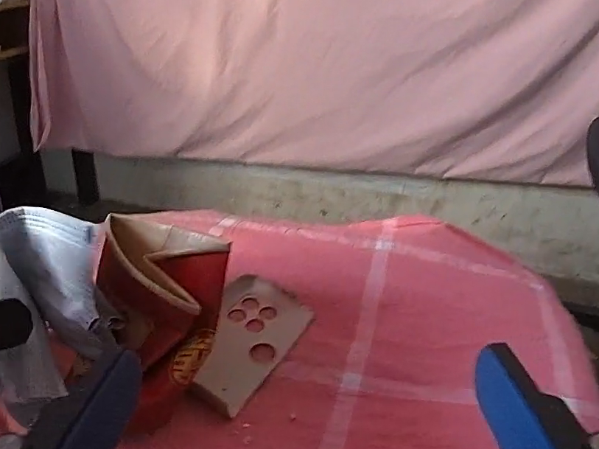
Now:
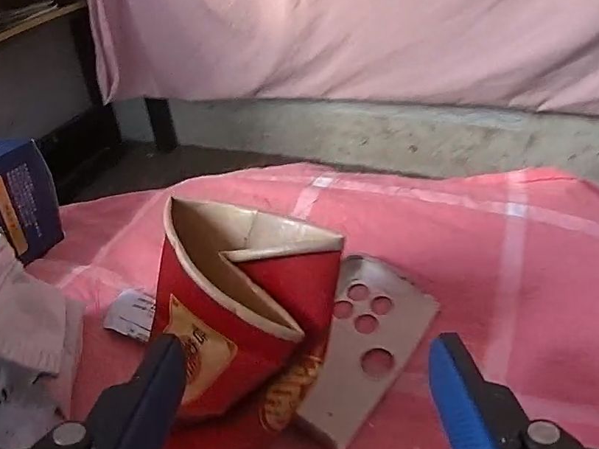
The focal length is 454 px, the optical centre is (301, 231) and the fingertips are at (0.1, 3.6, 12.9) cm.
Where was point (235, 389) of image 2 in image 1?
[152, 354]
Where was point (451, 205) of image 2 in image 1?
[328, 241]
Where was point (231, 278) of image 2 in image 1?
[151, 271]
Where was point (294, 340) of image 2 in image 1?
[194, 313]
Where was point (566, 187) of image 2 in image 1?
[431, 229]
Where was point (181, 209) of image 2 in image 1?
[117, 223]
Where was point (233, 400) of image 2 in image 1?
[150, 362]
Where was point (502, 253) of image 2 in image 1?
[368, 277]
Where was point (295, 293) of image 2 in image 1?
[195, 282]
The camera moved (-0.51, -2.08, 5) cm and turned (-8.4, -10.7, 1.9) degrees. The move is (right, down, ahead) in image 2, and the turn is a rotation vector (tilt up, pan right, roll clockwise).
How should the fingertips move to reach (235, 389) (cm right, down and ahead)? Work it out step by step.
Match in image 1: (152, 354)
Lens distortion: large, but it mostly cancels out here
Without the rotation = (152, 354) rotated by (8.4, 10.7, -1.9) degrees = (247, 284)
Shift in y = 284 - 389 = -105 px
Pixels from centre = 284 - 231 = 53 px
Depth = (focal length · move down - pixels from centre · move ahead) / shift = (454 · (-2.08) - 53 · 5) / (-105) = (-944.32 - 265) / (-105) = -1209.32 / (-105) = 11.5 cm
Right of the camera ≈ -1.8 cm
Down from the camera ≈ 4.2 cm
Offset = (right, down, depth) - fingertips = (-1.8, 4.2, 11.5) - (0.1, 3.6, 12.9) = (-1.9, 0.6, -1.4) cm
Between the fingers? yes
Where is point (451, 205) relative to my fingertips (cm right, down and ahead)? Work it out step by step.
Match in image 1: (328, 241)
Lens distortion: too large to triangulate
Depth by eye ≈ 20.3 cm
Right of the camera ≈ 7.0 cm
Down from the camera ≈ -1.2 cm
Offset = (right, down, depth) - fingertips = (7.0, -1.2, 20.3) - (0.1, 3.6, 12.9) = (6.9, -4.8, 7.4) cm
Between the fingers? no
